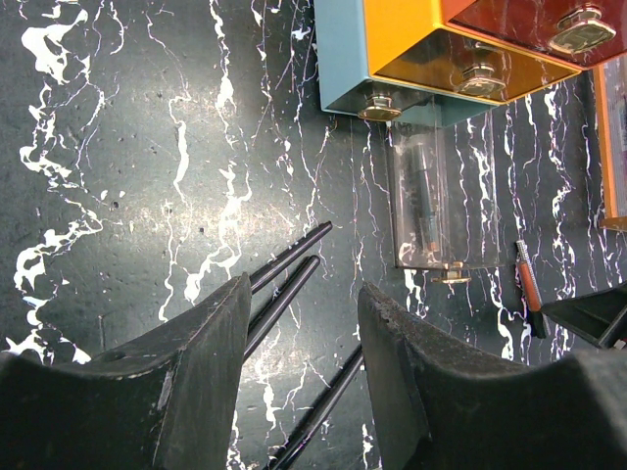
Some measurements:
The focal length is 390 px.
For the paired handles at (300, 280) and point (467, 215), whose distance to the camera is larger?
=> Point (467, 215)
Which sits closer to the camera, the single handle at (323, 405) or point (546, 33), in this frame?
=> Point (546, 33)
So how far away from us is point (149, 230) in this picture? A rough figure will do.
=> 28 centimeters
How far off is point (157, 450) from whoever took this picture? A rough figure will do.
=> 7 centimeters
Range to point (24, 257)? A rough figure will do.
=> 25 centimeters
